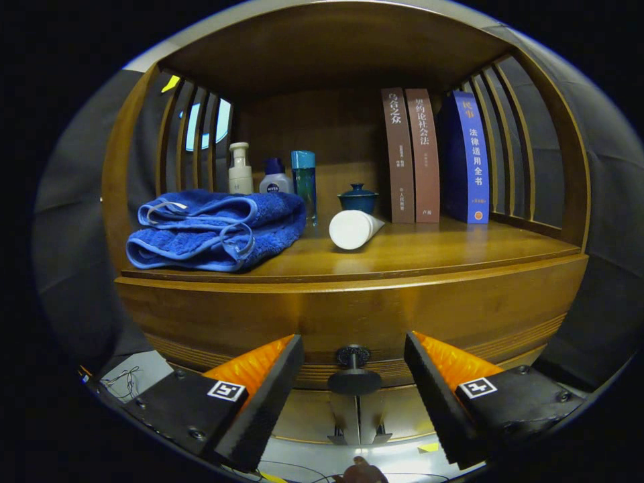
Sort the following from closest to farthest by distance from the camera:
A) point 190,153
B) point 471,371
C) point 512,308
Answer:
point 471,371
point 512,308
point 190,153

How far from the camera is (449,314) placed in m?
0.12

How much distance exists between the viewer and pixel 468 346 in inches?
4.93

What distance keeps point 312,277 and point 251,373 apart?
8.3 cm

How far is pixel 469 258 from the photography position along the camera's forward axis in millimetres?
145

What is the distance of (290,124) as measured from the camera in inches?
17.54

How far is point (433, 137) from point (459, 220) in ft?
0.55

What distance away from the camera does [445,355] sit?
0.09 meters

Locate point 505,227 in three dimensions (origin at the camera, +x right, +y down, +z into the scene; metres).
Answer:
(0.269, -0.029, 0.241)

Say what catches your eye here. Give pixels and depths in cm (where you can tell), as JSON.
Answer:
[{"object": "wooden countertop", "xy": [455, 252], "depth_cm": 16.3}, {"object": "white tube", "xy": [353, 229], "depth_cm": 18.6}, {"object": "folded blue terry towel", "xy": [217, 229]}]

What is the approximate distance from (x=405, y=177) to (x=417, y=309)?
249 mm

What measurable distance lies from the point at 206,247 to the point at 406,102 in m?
0.37

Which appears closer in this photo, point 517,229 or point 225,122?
point 517,229

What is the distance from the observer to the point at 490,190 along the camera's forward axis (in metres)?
0.29

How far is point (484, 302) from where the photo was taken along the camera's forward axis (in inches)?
4.69

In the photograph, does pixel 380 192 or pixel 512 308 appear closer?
pixel 512 308

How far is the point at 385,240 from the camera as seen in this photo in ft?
0.74

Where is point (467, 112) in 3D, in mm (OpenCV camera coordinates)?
(219, -245, 232)
